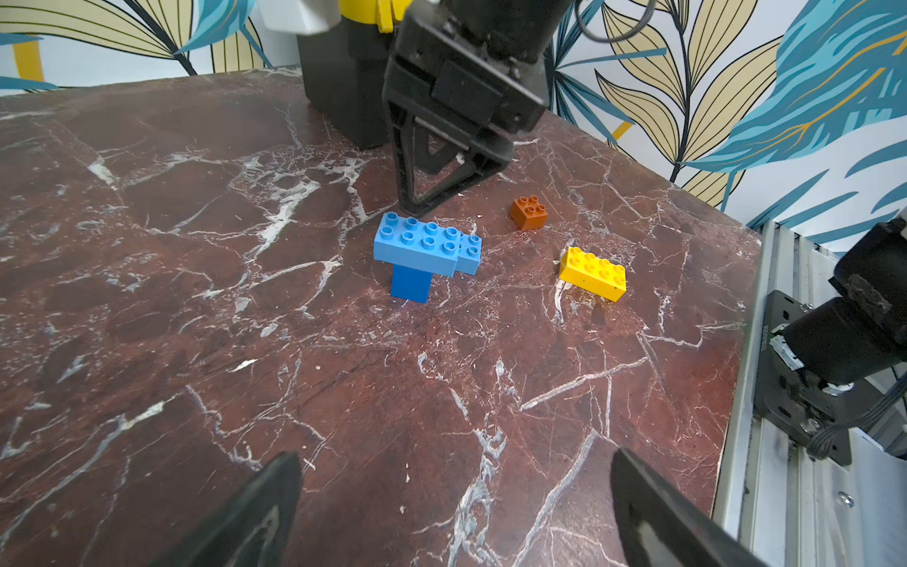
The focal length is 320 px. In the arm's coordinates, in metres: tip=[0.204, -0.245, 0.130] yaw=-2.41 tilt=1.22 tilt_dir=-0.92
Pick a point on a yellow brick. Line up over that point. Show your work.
Yellow brick: pixel (594, 272)
Going straight down, the gripper lands at: (404, 522)
Gap right in the image: about 0.172 m
Gap up in the image: about 0.199 m
Image right, in the arm's axes = (cos(yaw), sin(yaw)) = (cos(-2.41), sin(-2.41)) = (-0.744, -0.668)
Image up, in the arm's axes = (-sin(yaw), cos(yaw)) = (0.668, -0.744)
Move = gap right * image right + gap up * image up = 0.172 * (-0.744, -0.668) + 0.199 * (0.668, -0.744) = (0.005, -0.263) m
New position = tip + move = (0.204, -0.245) + (0.005, -0.263) = (0.209, -0.508) m
Length of the move = sqrt(0.005^2 + (-0.263)^2) = 0.263 m
Lined up already (within 0.02 m)? 0.263 >= 0.02, so no
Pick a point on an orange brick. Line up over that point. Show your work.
Orange brick: pixel (527, 213)
Going straight down, the gripper lands at: (404, 522)
Gap right in the image: about 0.111 m
Gap up in the image: about 0.274 m
Image right, in the arm's axes = (cos(yaw), sin(yaw)) = (cos(-2.41), sin(-2.41)) = (-0.744, -0.668)
Image up, in the arm's axes = (-sin(yaw), cos(yaw)) = (0.668, -0.744)
Move = gap right * image right + gap up * image up = 0.111 * (-0.744, -0.668) + 0.274 * (0.668, -0.744) = (0.100, -0.278) m
New position = tip + move = (0.204, -0.245) + (0.100, -0.278) = (0.304, -0.523) m
Length of the move = sqrt(0.100^2 + (-0.278)^2) = 0.295 m
Lined up already (within 0.02 m)? 0.295 >= 0.02, so no
